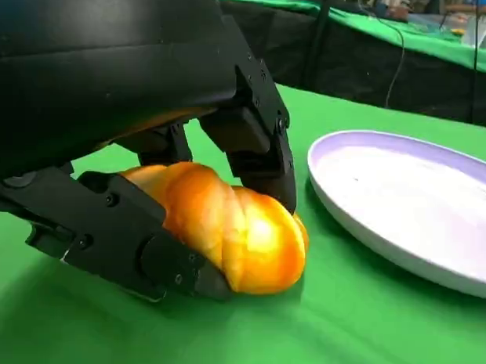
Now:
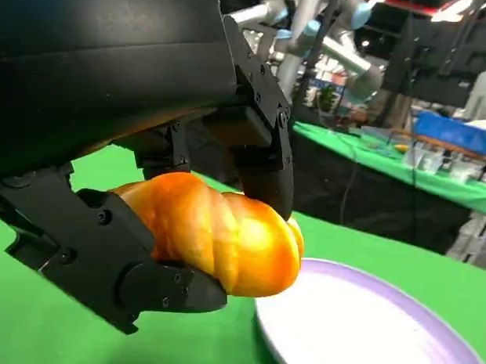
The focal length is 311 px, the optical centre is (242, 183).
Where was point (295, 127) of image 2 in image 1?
[330, 14]
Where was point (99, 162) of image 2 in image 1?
hidden
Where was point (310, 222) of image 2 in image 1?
[356, 107]
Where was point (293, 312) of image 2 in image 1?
[351, 182]
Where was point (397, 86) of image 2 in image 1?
out of view
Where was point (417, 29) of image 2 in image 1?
out of view
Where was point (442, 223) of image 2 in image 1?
out of view
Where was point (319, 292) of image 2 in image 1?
[377, 164]
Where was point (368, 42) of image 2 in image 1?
out of view
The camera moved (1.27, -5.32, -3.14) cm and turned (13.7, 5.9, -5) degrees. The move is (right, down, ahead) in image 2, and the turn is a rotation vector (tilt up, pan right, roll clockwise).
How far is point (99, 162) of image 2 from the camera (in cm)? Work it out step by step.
In image 1: hidden, so can't triangulate
Estimated depth ≈ 52.9 cm
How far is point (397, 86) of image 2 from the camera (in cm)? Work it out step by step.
In image 1: out of view, so can't triangulate
Estimated depth ≈ 228.9 cm
